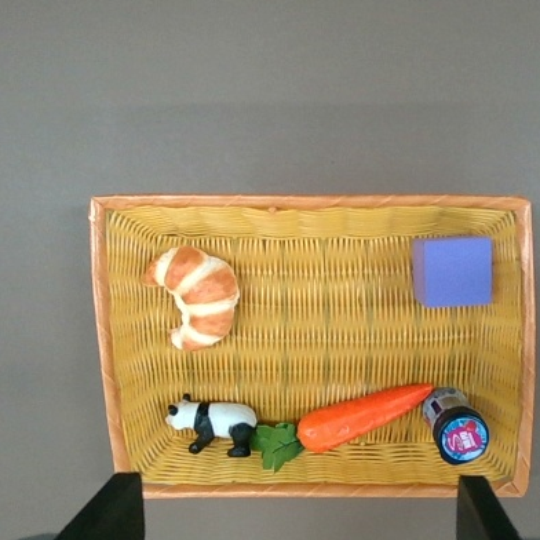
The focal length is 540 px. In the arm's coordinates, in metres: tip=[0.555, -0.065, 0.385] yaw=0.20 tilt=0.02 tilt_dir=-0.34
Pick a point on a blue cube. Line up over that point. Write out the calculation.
Blue cube: at (449, 265)
Where the gripper would land: (317, 329)
Error right in the image ~ 0.120 m
Error up in the image ~ 0.064 m
Image right, in the arm's axes = (cos(yaw), sin(yaw)) = (cos(0.20), sin(0.20)) = (0.980, 0.199)
Image up, in the arm's axes = (-sin(yaw), cos(yaw)) = (-0.199, 0.980)
Move = error right * image right + error up * image up = 0.120 * (0.980, 0.199) + 0.064 * (-0.199, 0.980) = (0.105, 0.087) m
New position = tip + move = (0.555, -0.065) + (0.105, 0.087) = (0.660, 0.022) m
Length of the move = sqrt(0.105**2 + 0.087**2) = 0.136 m
Lined up already (within 0.02 m)? 0.136 >= 0.02, so no
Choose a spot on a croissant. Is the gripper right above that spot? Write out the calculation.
Croissant: at (199, 278)
Where the gripper would land: (317, 329)
Error right in the image ~ -0.106 m
Error up in the image ~ 0.055 m
Image right, in the arm's axes = (cos(yaw), sin(yaw)) = (cos(0.20), sin(0.20)) = (0.980, 0.199)
Image up, in the arm's axes = (-sin(yaw), cos(yaw)) = (-0.199, 0.980)
Move = error right * image right + error up * image up = -0.106 * (0.980, 0.199) + 0.055 * (-0.199, 0.980) = (-0.115, 0.033) m
New position = tip + move = (0.555, -0.065) + (-0.115, 0.033) = (0.440, -0.032) m
Length of the move = sqrt((-0.115)**2 + 0.033**2) = 0.120 m
Lined up (within 0.02 m)? 0.120 >= 0.02, so no
